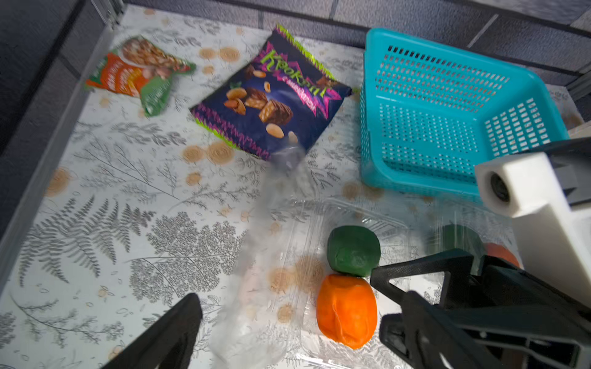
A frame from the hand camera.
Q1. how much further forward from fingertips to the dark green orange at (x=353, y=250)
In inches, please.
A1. 5.0 inches

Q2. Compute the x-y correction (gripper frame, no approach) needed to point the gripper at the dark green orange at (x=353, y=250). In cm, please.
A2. right: 6.7 centimeters / down: 9.4 centimeters

